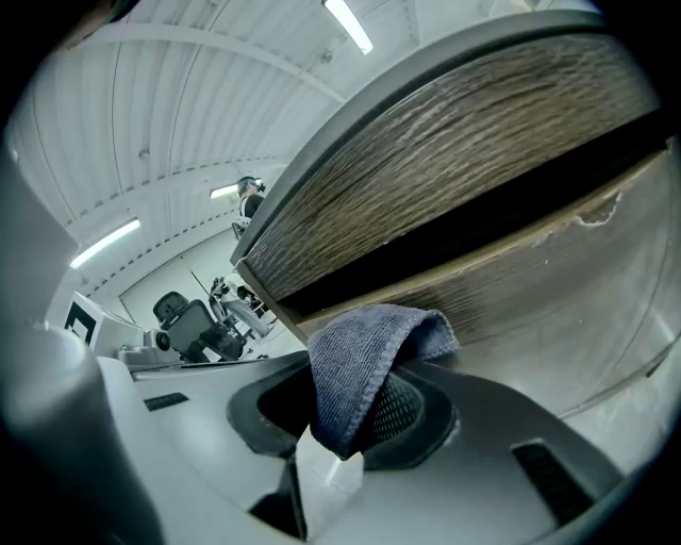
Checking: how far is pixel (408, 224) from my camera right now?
0.070 metres
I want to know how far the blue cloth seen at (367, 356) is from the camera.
0.067 metres
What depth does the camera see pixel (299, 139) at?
2.948 metres
